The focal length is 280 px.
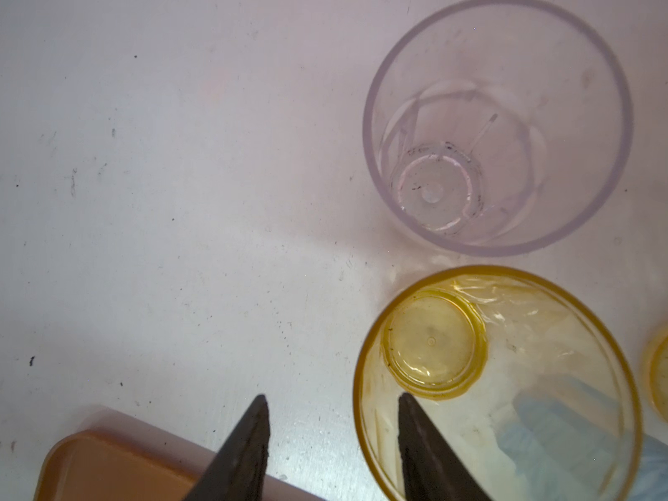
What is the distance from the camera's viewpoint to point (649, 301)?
163mm

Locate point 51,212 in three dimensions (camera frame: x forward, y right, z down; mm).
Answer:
(223, -230, -29)

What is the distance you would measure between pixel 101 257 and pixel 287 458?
19.7 centimetres

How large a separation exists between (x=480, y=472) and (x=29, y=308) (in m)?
0.347

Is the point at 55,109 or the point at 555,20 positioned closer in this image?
the point at 555,20

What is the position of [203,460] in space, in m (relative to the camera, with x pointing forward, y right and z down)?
(0.193, -0.091, 0.136)

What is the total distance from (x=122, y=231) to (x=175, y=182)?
5.6 cm

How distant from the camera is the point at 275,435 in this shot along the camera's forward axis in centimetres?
18.8

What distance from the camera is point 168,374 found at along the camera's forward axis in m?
0.201

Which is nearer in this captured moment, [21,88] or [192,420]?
[192,420]

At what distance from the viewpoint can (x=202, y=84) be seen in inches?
8.30

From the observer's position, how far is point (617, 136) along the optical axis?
3.56 inches

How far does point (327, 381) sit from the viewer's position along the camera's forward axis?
0.185 m

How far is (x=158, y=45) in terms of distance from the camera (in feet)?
0.717

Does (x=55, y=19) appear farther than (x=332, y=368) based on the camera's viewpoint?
Yes

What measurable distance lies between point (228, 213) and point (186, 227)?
0.034 metres

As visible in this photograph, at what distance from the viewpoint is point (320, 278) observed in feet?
0.622
